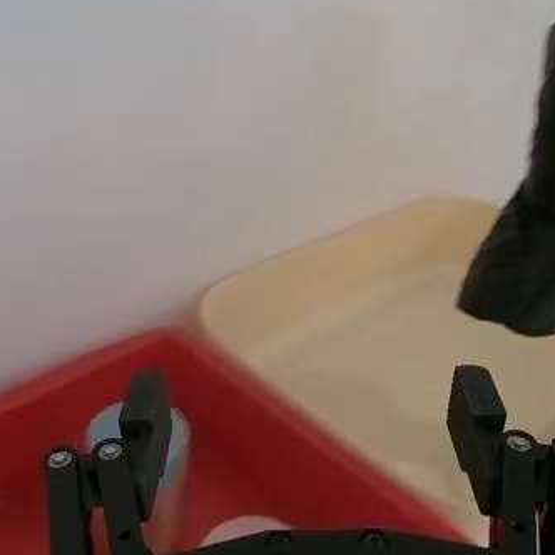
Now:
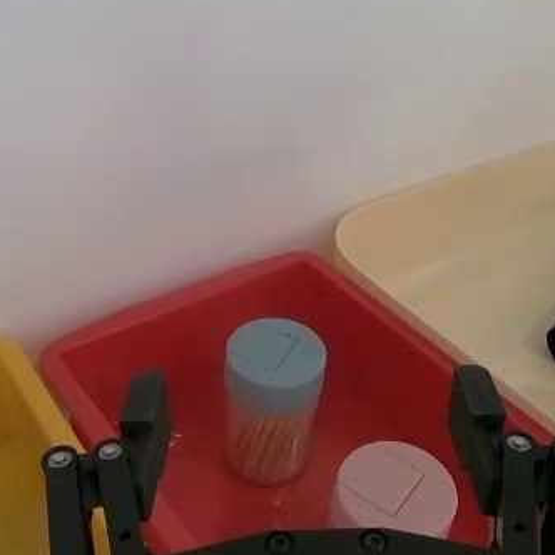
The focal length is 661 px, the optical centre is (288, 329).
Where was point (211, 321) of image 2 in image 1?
[76, 405]
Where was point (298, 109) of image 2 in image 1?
[151, 196]
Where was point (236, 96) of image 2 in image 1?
[86, 188]
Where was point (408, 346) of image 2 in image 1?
[269, 418]
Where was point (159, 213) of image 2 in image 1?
[14, 304]
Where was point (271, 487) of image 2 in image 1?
out of view
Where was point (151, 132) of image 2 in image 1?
out of view
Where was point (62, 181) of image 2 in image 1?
out of view
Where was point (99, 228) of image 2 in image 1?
out of view
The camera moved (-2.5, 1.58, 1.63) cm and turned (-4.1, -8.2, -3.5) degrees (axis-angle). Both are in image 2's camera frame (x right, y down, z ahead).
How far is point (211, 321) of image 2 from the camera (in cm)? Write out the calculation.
In image 1: (76, 405)
Lens distortion: small
Corrected for the turn = (76, 405) rotated by (4.1, 8.2, 3.5) degrees = (175, 346)
Shift in x = 175 - 211 = -36 px
Pixels from centre = 175 - 288 = -113 px
Depth = (focal length * move right - pixels from centre * move ahead) / shift = (661 * (-2.5) - (-113) * 1.63) / (-36) = (-1652.5 - (-184.19)) / (-36) = -1468.31 / (-36) = 40.8 cm
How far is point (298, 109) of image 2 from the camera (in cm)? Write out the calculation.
In image 1: (151, 196)
Lens distortion: small
Corrected for the turn = (151, 196) rotated by (4.1, 8.2, 3.5) degrees = (256, 144)
Shift in x = 256 - 298 = -42 px
Pixels from centre = 256 - 288 = -32 px
Depth = (focal length * move right - pixels from centre * move ahead) / shift = (661 * (-2.5) - (-32) * 1.63) / (-42) = (-1652.5 - (-52.16)) / (-42) = -1600.34 / (-42) = 38.1 cm
